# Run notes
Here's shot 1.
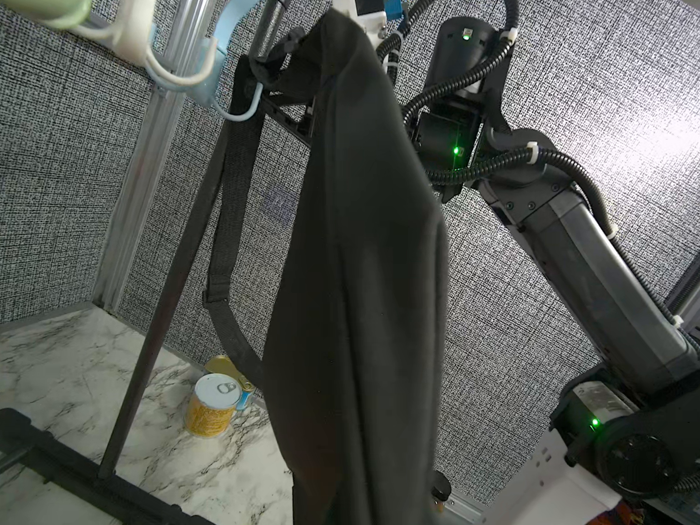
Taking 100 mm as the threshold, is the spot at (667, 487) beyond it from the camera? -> yep
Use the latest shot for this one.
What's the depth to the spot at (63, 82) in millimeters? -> 475 mm
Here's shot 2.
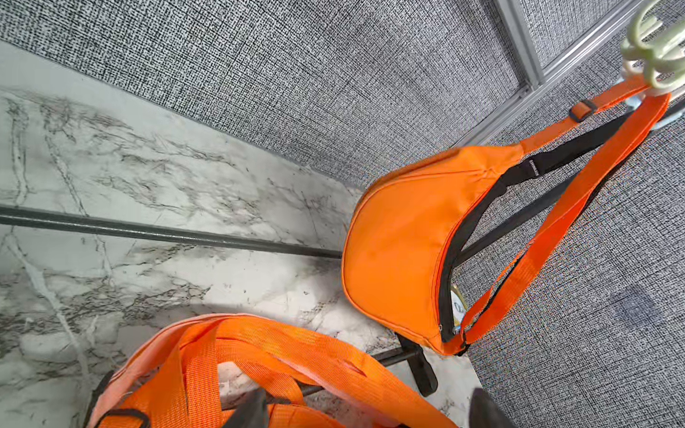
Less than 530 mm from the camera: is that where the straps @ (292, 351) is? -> yep
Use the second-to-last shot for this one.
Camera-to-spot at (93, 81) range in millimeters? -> 507 mm
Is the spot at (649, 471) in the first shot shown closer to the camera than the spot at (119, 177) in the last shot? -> yep
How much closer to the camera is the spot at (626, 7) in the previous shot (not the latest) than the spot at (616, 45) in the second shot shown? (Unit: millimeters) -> 212 mm
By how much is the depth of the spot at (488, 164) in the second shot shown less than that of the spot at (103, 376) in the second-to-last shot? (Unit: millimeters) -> 173 mm
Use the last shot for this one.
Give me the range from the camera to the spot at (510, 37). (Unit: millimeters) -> 613 mm
